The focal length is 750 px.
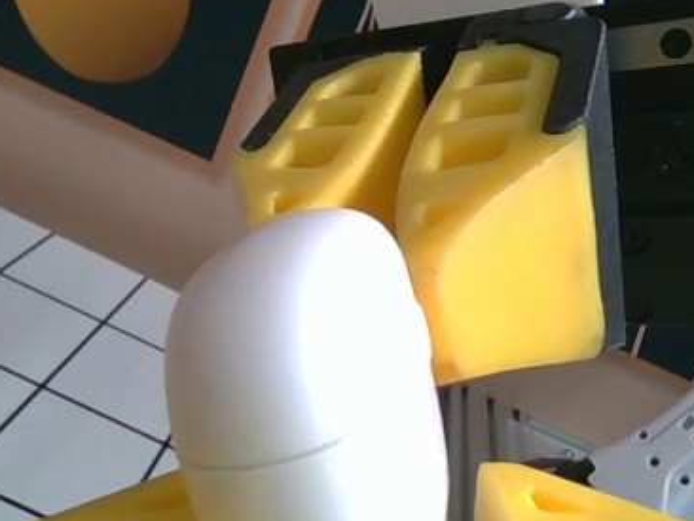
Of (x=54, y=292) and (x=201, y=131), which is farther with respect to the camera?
(x=201, y=131)

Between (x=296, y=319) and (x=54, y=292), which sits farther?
(x=54, y=292)

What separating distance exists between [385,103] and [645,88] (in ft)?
0.206

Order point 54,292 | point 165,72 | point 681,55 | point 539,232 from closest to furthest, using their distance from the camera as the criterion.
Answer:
1. point 539,232
2. point 681,55
3. point 54,292
4. point 165,72

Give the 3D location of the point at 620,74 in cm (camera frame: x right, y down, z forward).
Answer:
(5.7, -3.9, 15.5)

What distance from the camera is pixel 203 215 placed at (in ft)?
2.507

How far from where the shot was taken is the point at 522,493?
8.0 cm

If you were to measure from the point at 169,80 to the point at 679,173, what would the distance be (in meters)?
0.633

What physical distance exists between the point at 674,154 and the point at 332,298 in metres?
0.111

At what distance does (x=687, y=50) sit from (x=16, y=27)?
2.336ft

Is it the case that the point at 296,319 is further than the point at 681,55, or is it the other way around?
the point at 681,55

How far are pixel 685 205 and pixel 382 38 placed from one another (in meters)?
0.072

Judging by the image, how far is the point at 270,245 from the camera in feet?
0.225

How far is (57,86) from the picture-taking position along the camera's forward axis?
28.86 inches

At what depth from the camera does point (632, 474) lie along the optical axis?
431mm

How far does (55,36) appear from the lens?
0.714m

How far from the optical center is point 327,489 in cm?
6.3

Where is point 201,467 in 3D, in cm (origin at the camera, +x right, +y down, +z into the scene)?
(-1.2, 1.7, 6.4)

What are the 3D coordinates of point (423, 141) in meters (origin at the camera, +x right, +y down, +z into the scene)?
(0.011, -0.018, 0.111)

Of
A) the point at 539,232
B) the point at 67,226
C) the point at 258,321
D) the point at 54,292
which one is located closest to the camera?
the point at 258,321

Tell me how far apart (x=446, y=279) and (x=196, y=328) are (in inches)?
1.54

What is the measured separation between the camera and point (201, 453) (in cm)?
6.4

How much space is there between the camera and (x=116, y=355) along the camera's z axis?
24.21 inches
